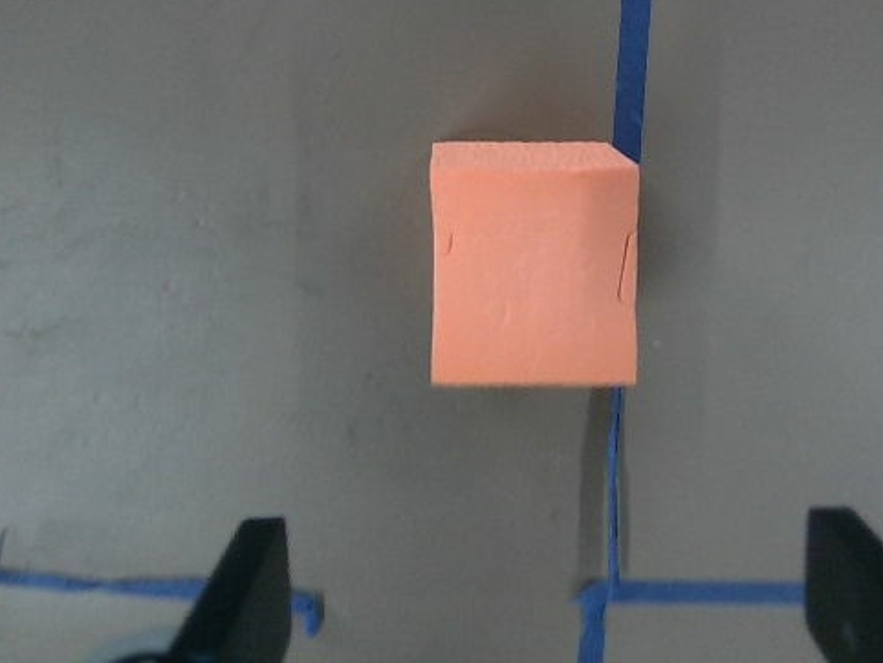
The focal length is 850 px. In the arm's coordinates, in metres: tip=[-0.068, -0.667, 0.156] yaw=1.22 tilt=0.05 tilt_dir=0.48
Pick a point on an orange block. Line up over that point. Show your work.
Orange block: at (534, 218)
Spot straight below the gripper: (513, 391)
Gap right in the image: about 0.006 m
Gap up in the image: about 0.049 m
Image right, in the arm's axes = (cos(yaw), sin(yaw)) = (cos(1.22), sin(1.22)) = (0.344, 0.939)
Image up, in the arm's axes = (-sin(yaw), cos(yaw)) = (-0.939, 0.344)
Move = gap right * image right + gap up * image up = 0.006 * (0.344, 0.939) + 0.049 * (-0.939, 0.344) = (-0.044, 0.022) m
Goal = tip + move = (-0.068, -0.667) + (-0.044, 0.022) = (-0.112, -0.645) m
Length of the move = sqrt((-0.044)^2 + 0.022^2) = 0.049 m
Already lined up (within 0.02 m)? 0.049 >= 0.02, so no
